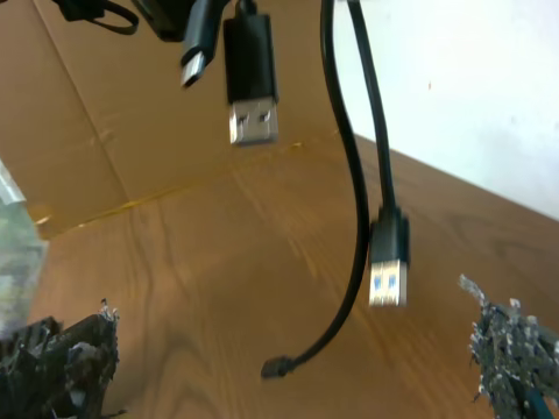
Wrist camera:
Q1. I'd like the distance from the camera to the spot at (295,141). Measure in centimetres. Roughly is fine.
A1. 103 cm

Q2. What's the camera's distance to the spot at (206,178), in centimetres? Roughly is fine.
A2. 98 cm

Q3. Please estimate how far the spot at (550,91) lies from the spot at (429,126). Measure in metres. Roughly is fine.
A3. 0.26 m

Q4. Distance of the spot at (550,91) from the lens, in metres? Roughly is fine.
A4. 0.49 m

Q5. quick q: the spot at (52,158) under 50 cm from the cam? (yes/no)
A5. No

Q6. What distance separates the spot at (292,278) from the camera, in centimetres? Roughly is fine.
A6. 57 cm

